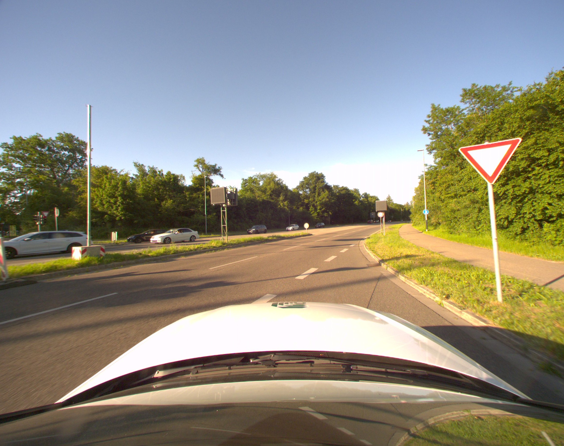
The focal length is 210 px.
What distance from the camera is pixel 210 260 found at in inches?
349

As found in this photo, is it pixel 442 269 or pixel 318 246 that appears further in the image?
pixel 318 246

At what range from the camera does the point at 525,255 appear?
7567 mm

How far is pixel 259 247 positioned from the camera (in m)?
13.9

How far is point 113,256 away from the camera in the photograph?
826 cm

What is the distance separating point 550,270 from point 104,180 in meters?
40.3

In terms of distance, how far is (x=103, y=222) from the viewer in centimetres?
3152

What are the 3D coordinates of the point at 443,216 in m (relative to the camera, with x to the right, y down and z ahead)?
(13.88, -0.46, 18.55)

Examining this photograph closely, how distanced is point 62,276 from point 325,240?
15.0 meters

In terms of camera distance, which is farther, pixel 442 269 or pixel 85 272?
pixel 85 272

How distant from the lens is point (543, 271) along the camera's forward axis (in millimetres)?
5634

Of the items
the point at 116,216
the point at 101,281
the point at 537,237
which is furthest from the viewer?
the point at 116,216

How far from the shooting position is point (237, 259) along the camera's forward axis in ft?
29.8

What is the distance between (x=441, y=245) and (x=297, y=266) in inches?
349

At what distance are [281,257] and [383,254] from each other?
453 centimetres

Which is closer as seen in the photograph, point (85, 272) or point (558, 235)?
point (85, 272)

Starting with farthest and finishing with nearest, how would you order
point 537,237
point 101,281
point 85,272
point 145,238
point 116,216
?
1. point 116,216
2. point 145,238
3. point 537,237
4. point 85,272
5. point 101,281

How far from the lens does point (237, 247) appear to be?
1365cm

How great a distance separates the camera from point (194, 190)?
44882 mm

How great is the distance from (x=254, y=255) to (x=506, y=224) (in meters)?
13.9

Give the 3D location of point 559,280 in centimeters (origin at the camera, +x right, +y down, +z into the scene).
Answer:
(628, 132, 484)

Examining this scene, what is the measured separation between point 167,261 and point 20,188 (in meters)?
50.6

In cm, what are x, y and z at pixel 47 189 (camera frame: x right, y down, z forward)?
(-3874, -521, 3433)
